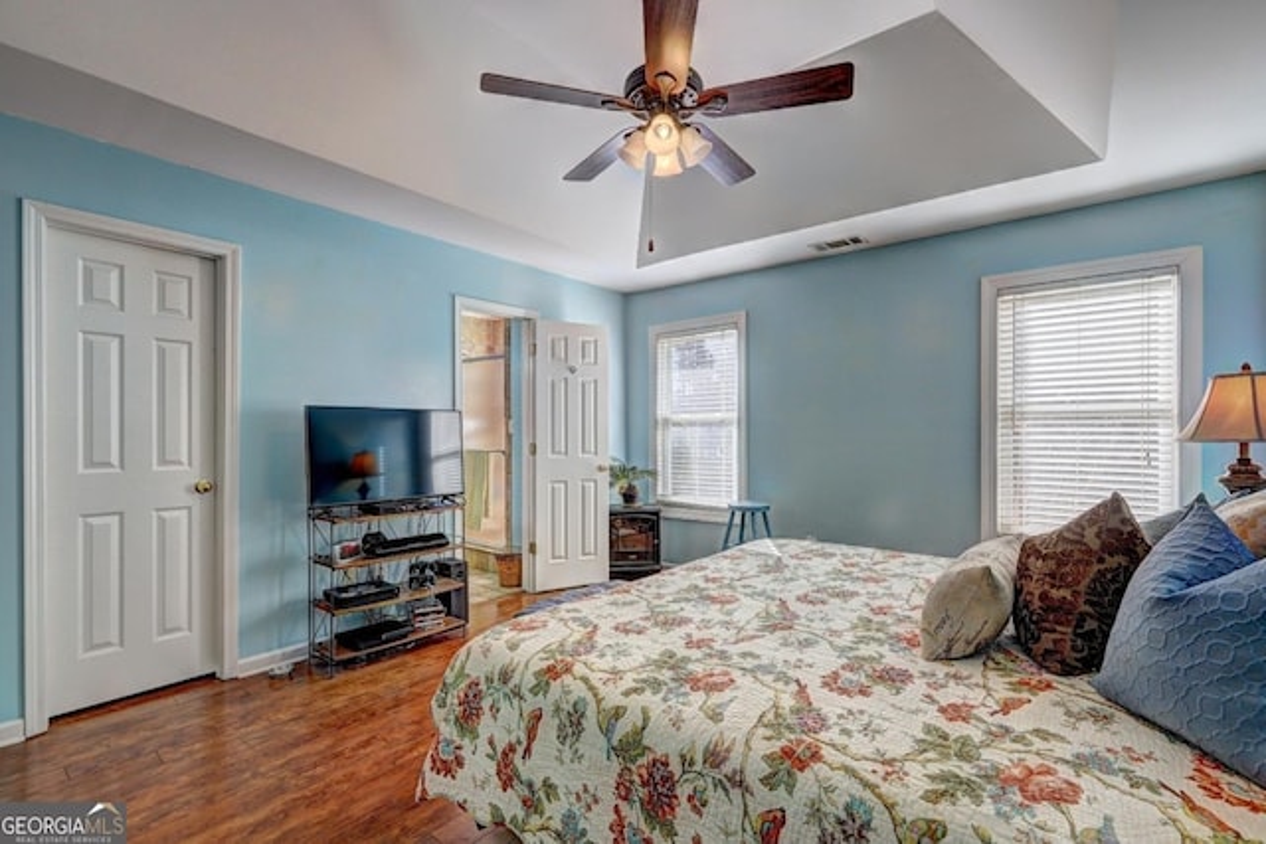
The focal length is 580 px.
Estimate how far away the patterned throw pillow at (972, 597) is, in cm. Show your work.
Opposite edges: (983, 540), (963, 658)
Physical span ~ 28.8 cm
Apparent span = sqrt((983 - 963)**2 + (658 - 540)**2) = 120 px
Distance from the camera = focal length * physical span / apparent span = 580 * 28.8 / 120 = 139.2 cm
